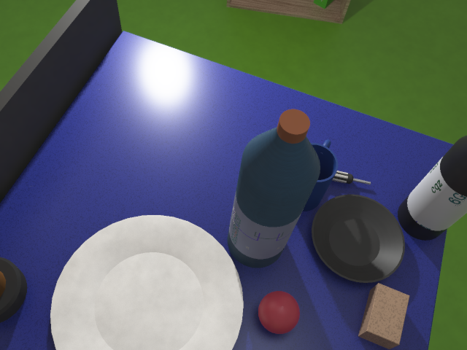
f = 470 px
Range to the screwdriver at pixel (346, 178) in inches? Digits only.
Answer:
30.5
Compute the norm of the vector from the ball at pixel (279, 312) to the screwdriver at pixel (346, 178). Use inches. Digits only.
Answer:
10.5
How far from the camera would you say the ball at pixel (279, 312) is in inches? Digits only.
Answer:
24.3
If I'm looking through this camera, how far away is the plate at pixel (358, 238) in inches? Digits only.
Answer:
29.0
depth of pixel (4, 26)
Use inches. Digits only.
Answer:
80.9
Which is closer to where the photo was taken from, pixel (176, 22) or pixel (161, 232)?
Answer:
pixel (161, 232)
